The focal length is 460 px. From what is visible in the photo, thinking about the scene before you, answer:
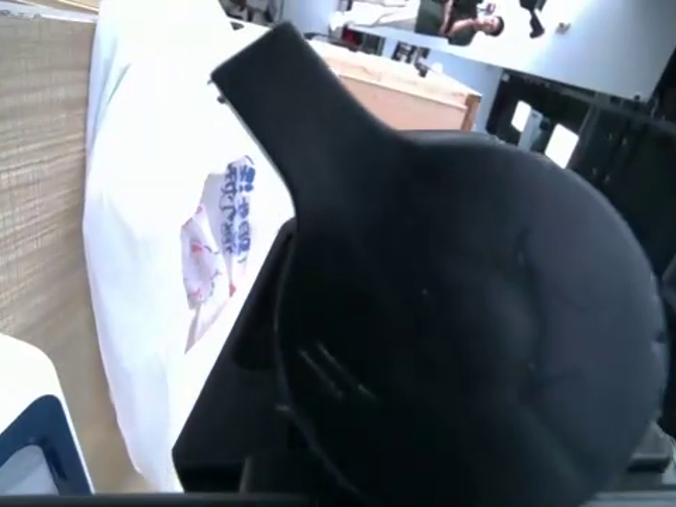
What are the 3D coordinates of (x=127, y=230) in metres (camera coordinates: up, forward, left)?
(0.010, 0.203, 0.092)

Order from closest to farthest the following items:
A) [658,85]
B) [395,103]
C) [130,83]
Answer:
[130,83]
[395,103]
[658,85]

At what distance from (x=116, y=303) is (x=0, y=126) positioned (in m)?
0.088

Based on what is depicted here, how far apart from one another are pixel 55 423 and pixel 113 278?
0.070 meters

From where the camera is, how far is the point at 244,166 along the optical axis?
432mm

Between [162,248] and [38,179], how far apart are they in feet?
0.220

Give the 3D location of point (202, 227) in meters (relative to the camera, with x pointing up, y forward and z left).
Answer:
(0.022, 0.384, 0.113)

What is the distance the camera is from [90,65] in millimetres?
223

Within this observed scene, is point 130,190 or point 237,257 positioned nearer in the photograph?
point 130,190

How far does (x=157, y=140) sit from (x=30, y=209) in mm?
65

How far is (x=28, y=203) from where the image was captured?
0.209 metres

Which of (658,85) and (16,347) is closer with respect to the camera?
(16,347)

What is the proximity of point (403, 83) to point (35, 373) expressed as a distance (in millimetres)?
646

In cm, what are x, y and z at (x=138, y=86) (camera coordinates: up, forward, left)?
(8.1, 22.4, 9.7)

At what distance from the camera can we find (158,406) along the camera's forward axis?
23.0 centimetres

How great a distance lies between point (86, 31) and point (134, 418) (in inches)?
7.49

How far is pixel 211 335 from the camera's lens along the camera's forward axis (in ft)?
1.299

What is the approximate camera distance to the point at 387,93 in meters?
0.696

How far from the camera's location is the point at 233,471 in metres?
0.072

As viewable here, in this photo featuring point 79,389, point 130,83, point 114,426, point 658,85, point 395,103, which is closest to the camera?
point 130,83

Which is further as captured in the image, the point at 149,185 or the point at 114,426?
the point at 114,426

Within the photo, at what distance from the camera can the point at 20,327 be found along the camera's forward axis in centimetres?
22.5

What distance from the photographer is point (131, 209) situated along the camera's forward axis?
0.201 metres
